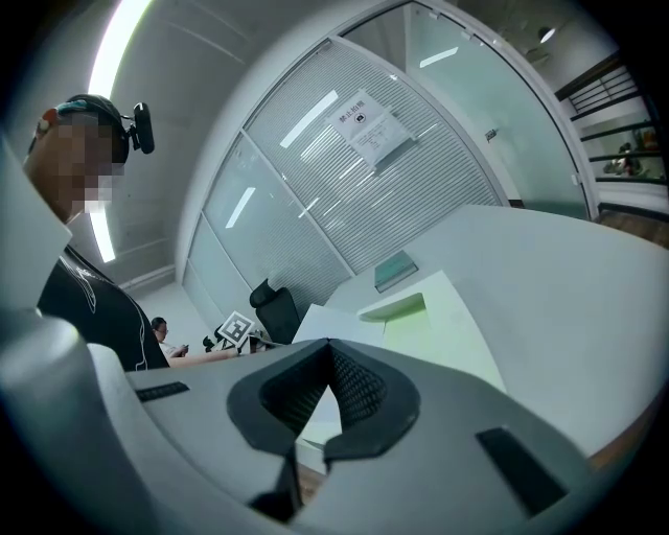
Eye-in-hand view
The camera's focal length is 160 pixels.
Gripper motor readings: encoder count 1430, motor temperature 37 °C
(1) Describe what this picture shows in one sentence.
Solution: A fisheye view past a dark gripper shows a white table with pale green and teal items on it, a person wearing head-mounted gear on the left, and a glass-walled office behind.
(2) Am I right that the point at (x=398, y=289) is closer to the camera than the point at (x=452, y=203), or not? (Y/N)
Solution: Y.
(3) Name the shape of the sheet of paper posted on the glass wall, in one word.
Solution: Rectangular
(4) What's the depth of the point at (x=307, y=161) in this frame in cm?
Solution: It's roughly 101.9cm from the lens.
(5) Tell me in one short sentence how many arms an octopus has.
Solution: An octopus has eight arms.
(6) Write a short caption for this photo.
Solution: Gripper at an office table
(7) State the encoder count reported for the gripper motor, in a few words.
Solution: 1430 counts
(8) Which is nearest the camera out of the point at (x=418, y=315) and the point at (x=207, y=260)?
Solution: That's the point at (x=418, y=315).
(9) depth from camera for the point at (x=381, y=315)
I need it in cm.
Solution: The point at (x=381, y=315) sits about 39.2cm away.
